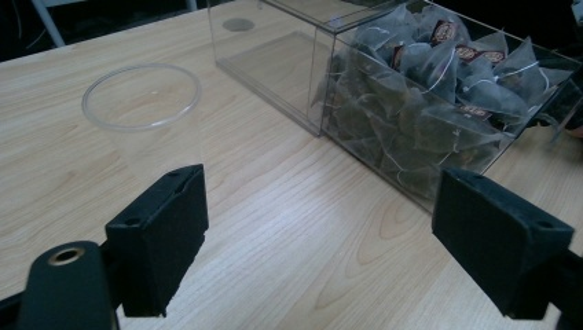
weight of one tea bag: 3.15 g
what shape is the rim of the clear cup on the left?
round, like a ring
please estimate depth for the tea bags at 442,90
I'd estimate 215 mm.
Out of pixel 538,184 and the cup at 140,96, which is closer in?
The cup at 140,96, I think.
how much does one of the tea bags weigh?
3.15 g
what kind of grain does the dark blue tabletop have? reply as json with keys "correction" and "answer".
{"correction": "the tabletop is light tan, not dark blue", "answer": "a pale wood grain"}
From the camera, how far is pixel 477,76?
Around 221 mm.
Which is further into the scene, pixel 35,143 or pixel 516,117?
Looks like pixel 35,143.
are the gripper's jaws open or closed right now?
the two jaws are open, with a wide gap between them.
